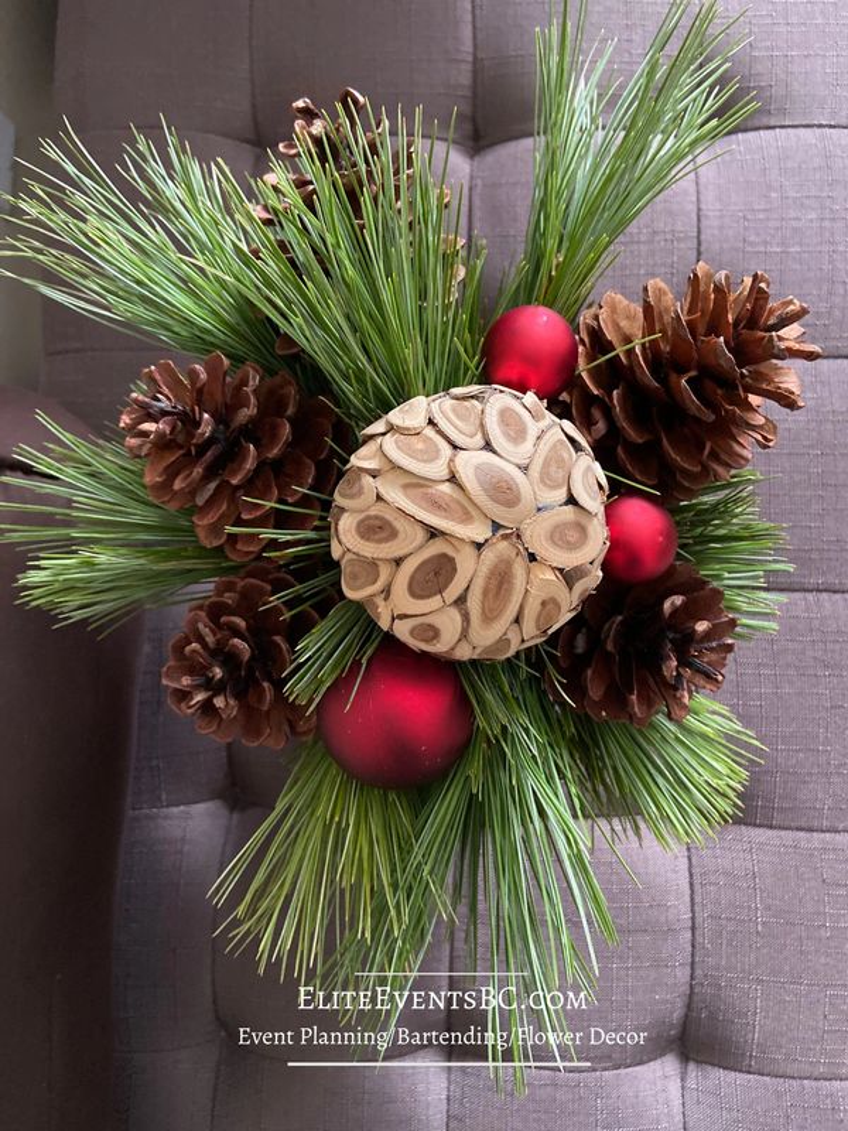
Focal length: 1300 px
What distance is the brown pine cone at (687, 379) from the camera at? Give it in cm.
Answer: approximately 49.0 cm
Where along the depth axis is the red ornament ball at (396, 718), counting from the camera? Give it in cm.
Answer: approximately 48.3 cm
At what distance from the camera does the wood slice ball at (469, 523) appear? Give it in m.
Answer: approximately 0.453 m
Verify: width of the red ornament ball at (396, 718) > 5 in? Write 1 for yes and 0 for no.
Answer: 0
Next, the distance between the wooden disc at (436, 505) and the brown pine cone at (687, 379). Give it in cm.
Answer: approximately 11.3 cm
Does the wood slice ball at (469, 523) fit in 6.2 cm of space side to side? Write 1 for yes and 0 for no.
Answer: 0
